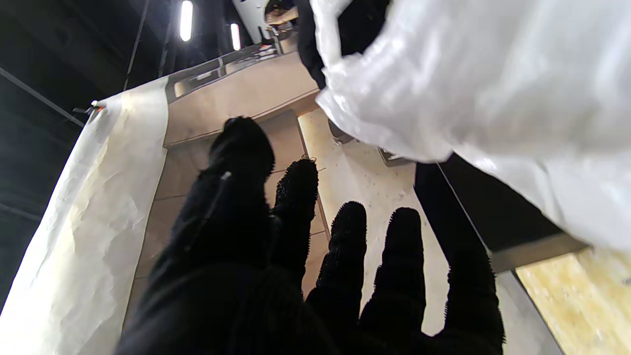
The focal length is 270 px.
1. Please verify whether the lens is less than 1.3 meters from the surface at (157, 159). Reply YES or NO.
YES.
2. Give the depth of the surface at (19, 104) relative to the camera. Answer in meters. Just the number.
1.73
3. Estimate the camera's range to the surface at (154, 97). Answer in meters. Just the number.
1.05
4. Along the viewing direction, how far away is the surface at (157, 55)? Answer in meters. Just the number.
3.21
